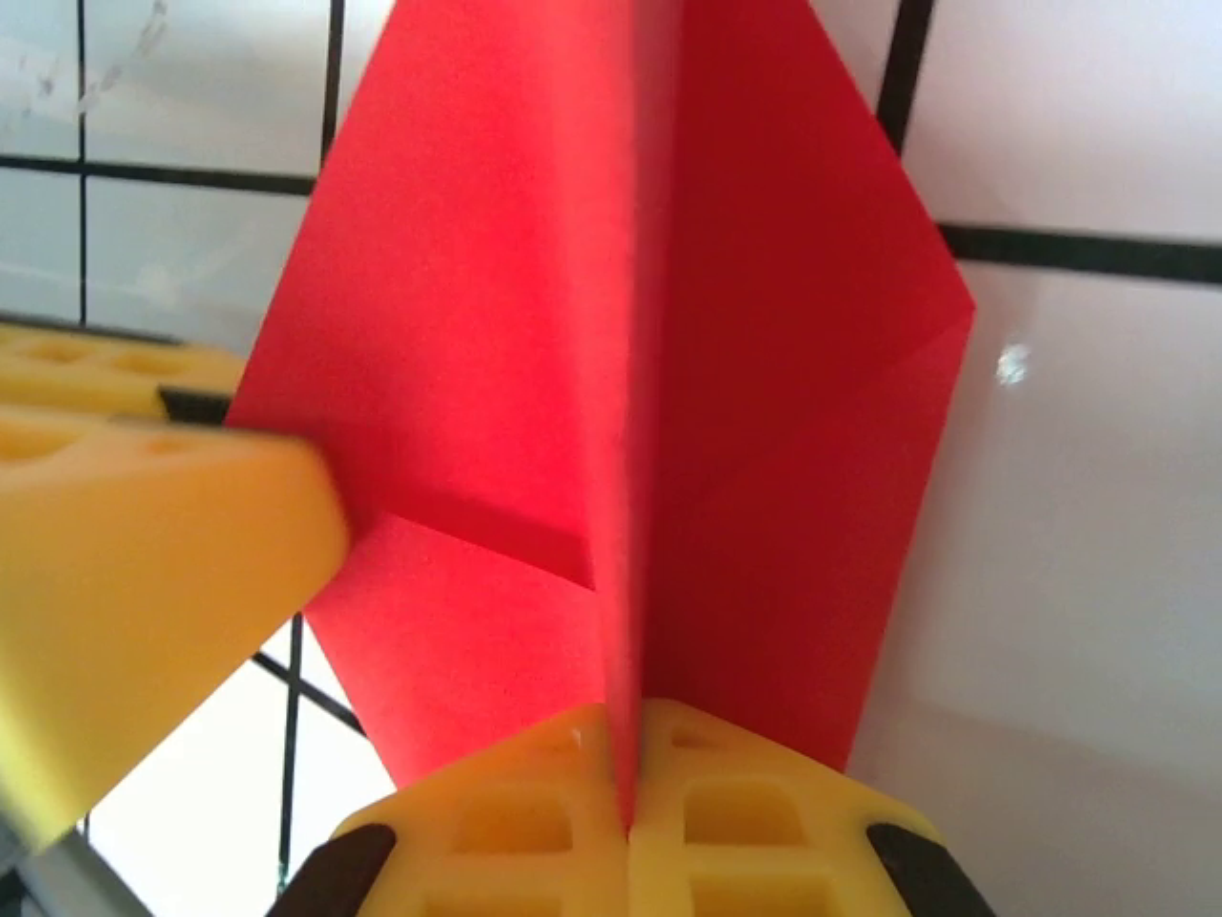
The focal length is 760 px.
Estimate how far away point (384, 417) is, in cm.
9.9
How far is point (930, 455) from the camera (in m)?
0.08
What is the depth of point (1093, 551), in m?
0.08
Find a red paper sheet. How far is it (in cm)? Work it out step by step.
Location: (613, 339)
Edges: (275, 296), (923, 484)
Span in pixels = √((923 − 275)² + (484 − 296)²) = 675 px
Physical span ≈ 8.4 cm
Distance from the camera = focal length × physical span ÷ span in pixels = 760 × 8.4 ÷ 675 = 9.5 cm
